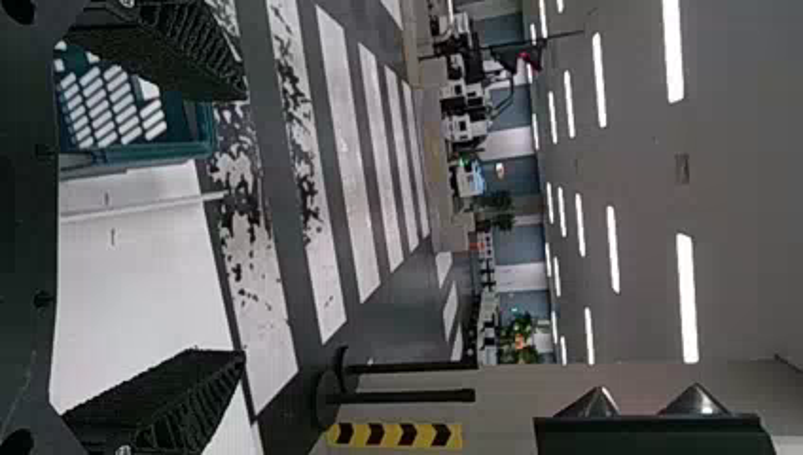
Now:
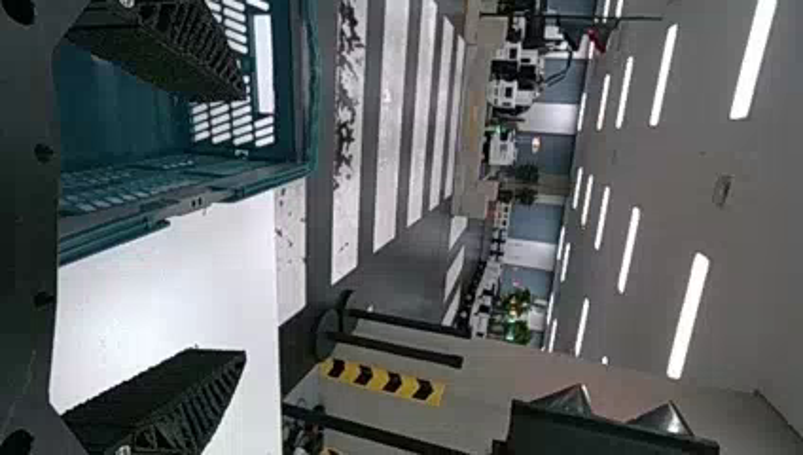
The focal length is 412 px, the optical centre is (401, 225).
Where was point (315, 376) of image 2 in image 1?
[323, 447]
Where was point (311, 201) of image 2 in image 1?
[284, 261]
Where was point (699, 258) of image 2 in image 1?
[682, 239]
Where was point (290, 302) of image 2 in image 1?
[280, 370]
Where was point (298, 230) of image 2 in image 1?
[275, 292]
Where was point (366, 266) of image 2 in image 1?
[356, 318]
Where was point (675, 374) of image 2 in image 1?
[692, 358]
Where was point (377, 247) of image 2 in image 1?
[364, 297]
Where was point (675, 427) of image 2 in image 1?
[708, 408]
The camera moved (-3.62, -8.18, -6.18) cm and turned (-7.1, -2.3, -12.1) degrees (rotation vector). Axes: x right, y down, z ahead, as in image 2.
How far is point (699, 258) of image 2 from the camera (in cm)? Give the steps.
Match in image 1: (682, 239)
Lens distortion: small
Corrected for the turn = (682, 239) rotated by (7.1, 2.3, 12.1) degrees = (701, 250)
Shift in y = 250 - 258 = -8 px, too small to triangulate
Estimated depth ≈ 359.2 cm
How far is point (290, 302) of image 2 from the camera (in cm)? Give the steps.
Match in image 1: (280, 370)
Lens distortion: small
Corrected for the turn = (280, 370) rotated by (7.1, 2.3, 12.1) degrees = (280, 288)
Shift in y = 288 - 302 = -14 px
Pixels from centre = 288 - 225 = 63 px
Depth = (focal length · move down - pixels from centre · move ahead) / shift = (412 · (-8.18) - 63 · (-6.18)) / (-14) = (-3370.16 - (-389.34)) / (-14) = -2980.82 / (-14) = 212.9 cm
